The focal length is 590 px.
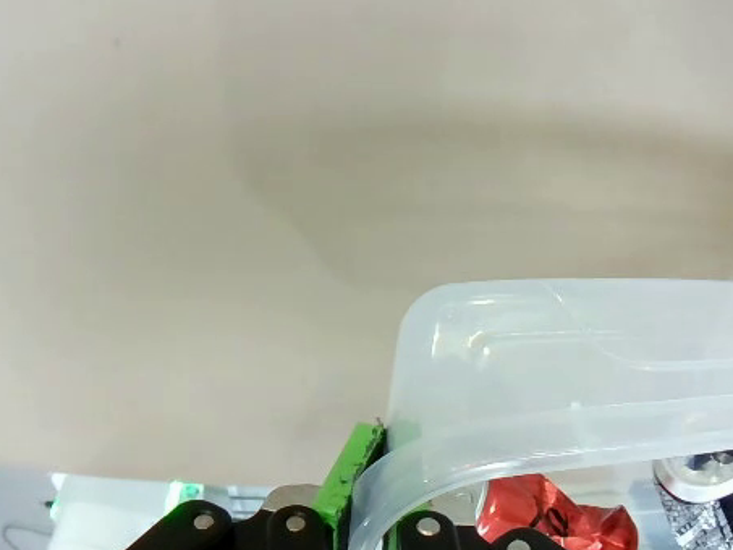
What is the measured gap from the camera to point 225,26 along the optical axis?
0.265 m

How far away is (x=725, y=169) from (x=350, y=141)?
0.714 feet

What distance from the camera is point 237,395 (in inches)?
15.12

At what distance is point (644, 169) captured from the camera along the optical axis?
299 millimetres

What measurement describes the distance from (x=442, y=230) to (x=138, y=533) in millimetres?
445

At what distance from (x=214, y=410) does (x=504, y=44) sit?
0.973ft

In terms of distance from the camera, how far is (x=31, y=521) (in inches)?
74.90

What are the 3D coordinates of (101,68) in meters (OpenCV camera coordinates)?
(-0.137, -0.110, 0.273)

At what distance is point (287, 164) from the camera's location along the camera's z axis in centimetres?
30.3

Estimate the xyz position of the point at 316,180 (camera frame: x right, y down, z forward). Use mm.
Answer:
(-26, -50, 307)

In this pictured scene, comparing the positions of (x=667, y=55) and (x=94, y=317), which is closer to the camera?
(x=667, y=55)

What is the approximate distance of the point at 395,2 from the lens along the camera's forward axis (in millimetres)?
259

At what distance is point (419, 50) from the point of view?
0.271 meters

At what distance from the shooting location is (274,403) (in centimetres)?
38.7

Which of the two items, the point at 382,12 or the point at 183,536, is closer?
the point at 183,536

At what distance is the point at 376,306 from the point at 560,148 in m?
0.140

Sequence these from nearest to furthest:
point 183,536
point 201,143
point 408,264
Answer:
1. point 183,536
2. point 201,143
3. point 408,264

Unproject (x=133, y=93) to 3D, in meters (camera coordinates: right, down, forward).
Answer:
(-0.120, -0.097, 0.280)

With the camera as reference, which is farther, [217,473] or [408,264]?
[217,473]

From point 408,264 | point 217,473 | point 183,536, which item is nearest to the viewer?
point 183,536

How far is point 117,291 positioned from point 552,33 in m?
0.290

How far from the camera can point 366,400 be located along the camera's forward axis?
1.261ft

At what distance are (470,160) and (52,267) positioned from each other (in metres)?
0.259
